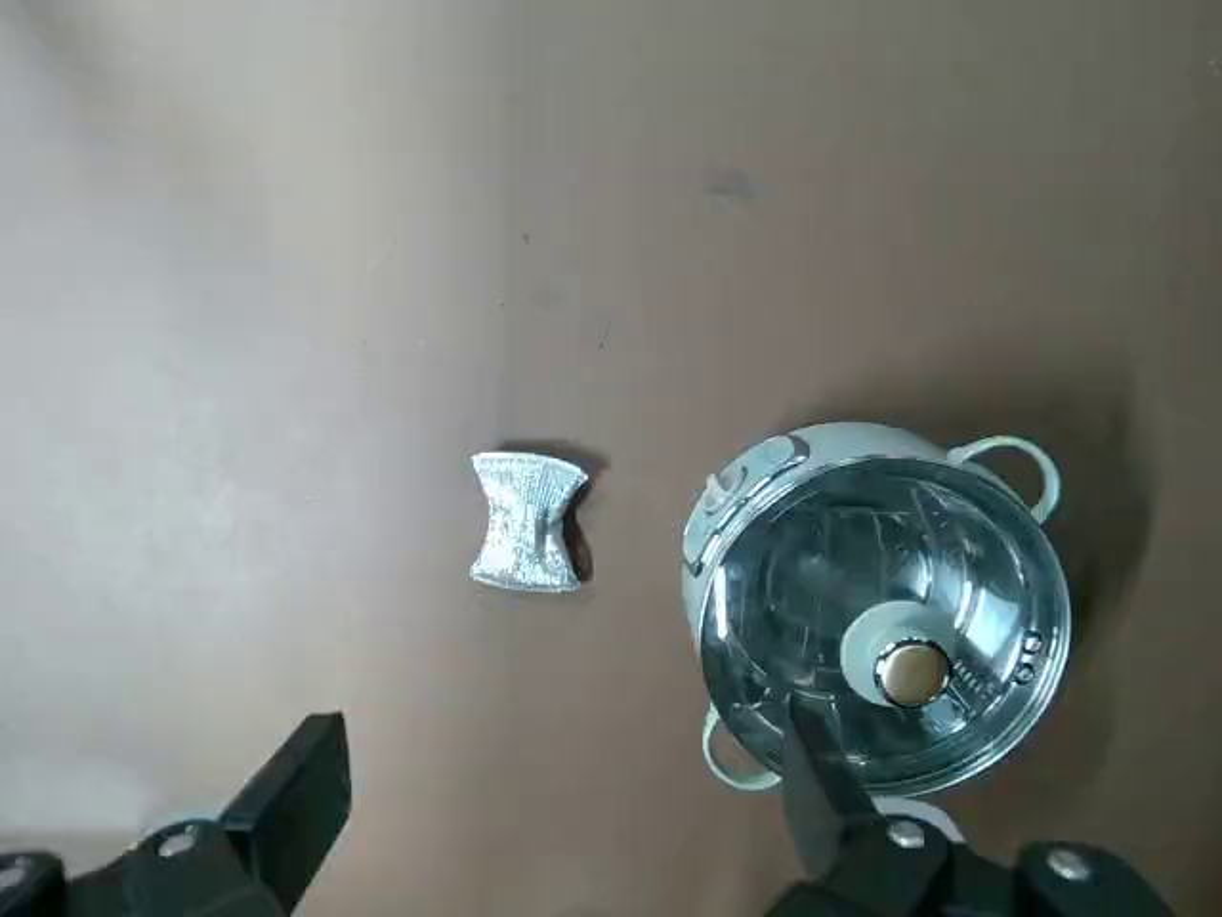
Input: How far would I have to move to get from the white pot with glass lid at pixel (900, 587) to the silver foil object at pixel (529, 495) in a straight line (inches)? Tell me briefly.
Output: Roughly 12 inches in a straight line.
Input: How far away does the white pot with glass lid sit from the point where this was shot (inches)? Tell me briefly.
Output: Depth: 23 inches.
